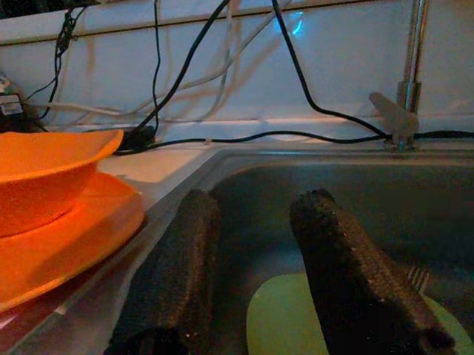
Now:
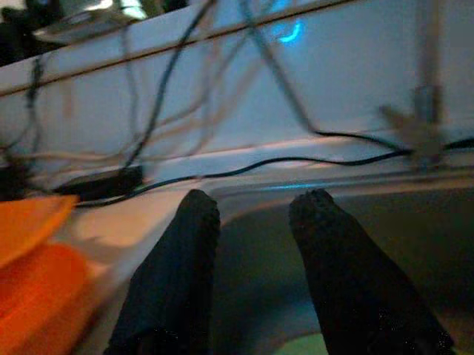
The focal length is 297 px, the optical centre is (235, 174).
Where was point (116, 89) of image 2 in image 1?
[140, 51]
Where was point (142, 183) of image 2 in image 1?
[153, 141]
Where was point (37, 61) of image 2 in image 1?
[67, 14]
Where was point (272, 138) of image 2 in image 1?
[276, 113]
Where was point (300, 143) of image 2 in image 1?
[299, 120]
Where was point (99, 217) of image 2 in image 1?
[119, 163]
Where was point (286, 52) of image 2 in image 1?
[297, 38]
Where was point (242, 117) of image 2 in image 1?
[252, 91]
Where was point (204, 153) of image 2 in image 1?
[213, 120]
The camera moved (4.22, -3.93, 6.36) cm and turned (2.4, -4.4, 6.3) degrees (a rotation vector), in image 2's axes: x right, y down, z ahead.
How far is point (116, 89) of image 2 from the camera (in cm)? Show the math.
Match in image 1: (140, 51)
Lens distortion: small
Without the rotation = (140, 51) rotated by (-2.4, 4.4, -6.3) degrees = (154, 77)
Parallax in x = 154 - 116 = 38 px
Pixels from centre = 154 - 235 = -81 px
Depth = (focal length * move right - pixels from centre * move ahead) / parallax = (297 * 4.22 - (-81) * 6.36) / 38 = (1253.34 - (-515.16)) / 38 = 1768.5 / 38 = 46.5 cm
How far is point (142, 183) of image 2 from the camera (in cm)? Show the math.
Match in image 1: (153, 141)
Lens distortion: small
Without the rotation = (153, 141) rotated by (-2.4, 4.4, -6.3) degrees = (175, 162)
Parallax in x = 175 - 142 = 33 px
Pixels from centre = 175 - 235 = -60 px
Depth = (focal length * move right - pixels from centre * move ahead) / parallax = (297 * 4.22 - (-60) * 6.36) / 33 = (1253.34 - (-381.6)) / 33 = 1634.94 / 33 = 49.5 cm
